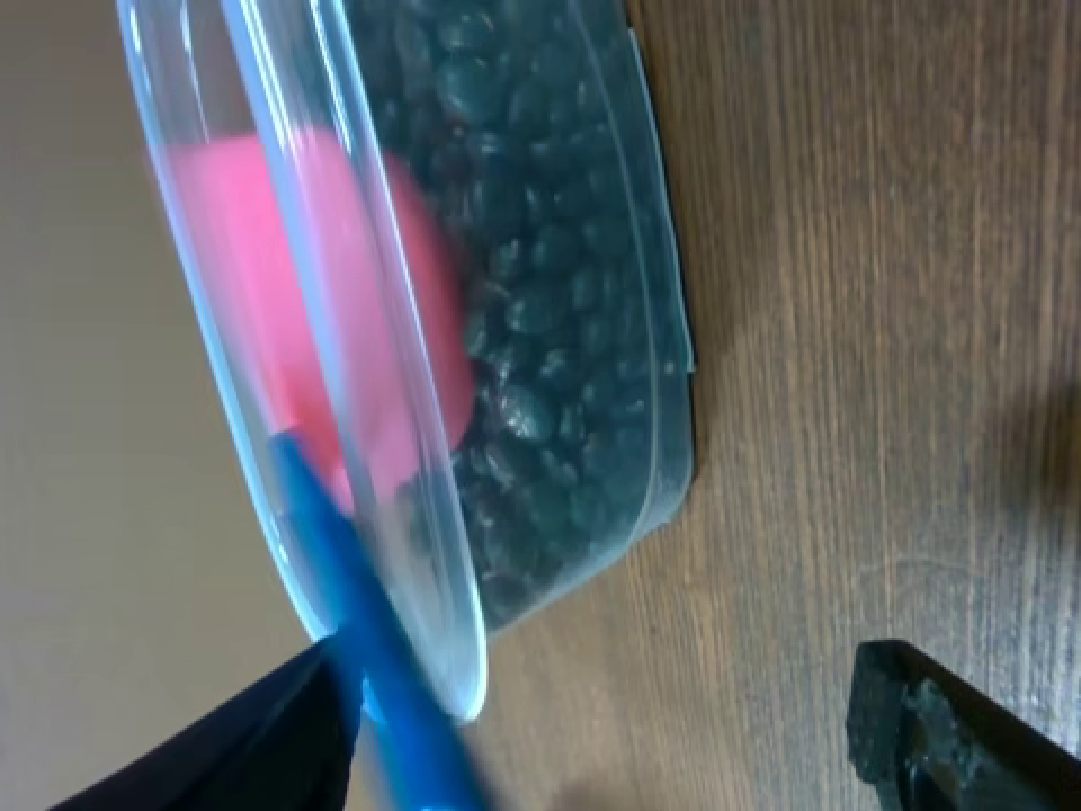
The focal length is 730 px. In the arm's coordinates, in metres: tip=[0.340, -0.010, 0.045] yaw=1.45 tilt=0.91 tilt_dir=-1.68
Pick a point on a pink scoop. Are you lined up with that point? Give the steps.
Pink scoop: at (224, 172)
Where the gripper would land if lowered straight down: (878, 522)
Offset right in the picture ~ -0.139 m
Offset up in the picture ~ 0.049 m
Picture right, in the arm's axes = (cos(yaw), sin(yaw)) = (cos(1.45), sin(1.45)) = (0.121, 0.993)
Picture up, in the arm's axes = (-sin(yaw), cos(yaw)) = (-0.993, 0.121)
Move = offset right * picture right + offset up * picture up = -0.139 * (0.121, 0.993) + 0.049 * (-0.993, 0.121) = (-0.065, -0.132) m
Target = tip + move = (0.340, -0.010) + (-0.065, -0.132) = (0.275, -0.142) m
Length of the move = sqrt((-0.065)**2 + (-0.132)**2) = 0.147 m
Lined up (within 0.02 m)? 0.147 >= 0.02, so no
